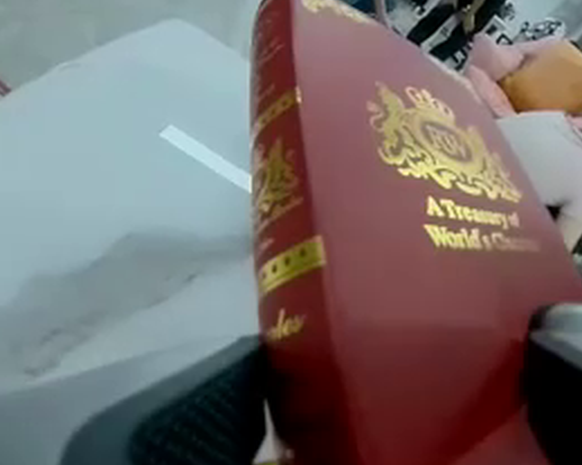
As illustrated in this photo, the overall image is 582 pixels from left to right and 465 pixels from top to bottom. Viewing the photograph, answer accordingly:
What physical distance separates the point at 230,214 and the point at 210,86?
16.3 cm

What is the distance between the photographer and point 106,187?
24.4 cm

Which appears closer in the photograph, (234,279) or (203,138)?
(234,279)

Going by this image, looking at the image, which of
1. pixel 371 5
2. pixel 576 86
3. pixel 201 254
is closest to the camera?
pixel 201 254

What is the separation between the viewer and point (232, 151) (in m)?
0.320

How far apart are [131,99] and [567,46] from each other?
1882 millimetres

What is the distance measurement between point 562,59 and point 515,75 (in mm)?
258

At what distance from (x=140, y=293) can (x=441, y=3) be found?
112.18 inches

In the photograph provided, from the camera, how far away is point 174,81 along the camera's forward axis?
1.087ft

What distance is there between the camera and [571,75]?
1.095 m

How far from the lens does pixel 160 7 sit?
1154mm

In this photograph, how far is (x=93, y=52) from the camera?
298 mm

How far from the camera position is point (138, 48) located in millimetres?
332

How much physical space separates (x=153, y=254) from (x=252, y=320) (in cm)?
7.9

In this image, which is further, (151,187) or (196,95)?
(196,95)

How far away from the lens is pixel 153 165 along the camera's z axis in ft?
0.895

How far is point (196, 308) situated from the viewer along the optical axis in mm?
230

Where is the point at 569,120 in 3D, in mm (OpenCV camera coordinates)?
(731, -285, 667)

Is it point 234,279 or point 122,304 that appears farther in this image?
point 234,279

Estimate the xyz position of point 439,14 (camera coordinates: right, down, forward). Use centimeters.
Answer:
(106.8, -168.1, 208.7)

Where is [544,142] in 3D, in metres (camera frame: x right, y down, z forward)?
(0.609, -0.206, 0.649)

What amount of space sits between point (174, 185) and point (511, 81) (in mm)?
1648

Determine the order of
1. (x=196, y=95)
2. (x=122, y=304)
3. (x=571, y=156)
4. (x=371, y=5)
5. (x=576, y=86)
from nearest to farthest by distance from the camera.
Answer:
(x=122, y=304)
(x=196, y=95)
(x=571, y=156)
(x=576, y=86)
(x=371, y=5)
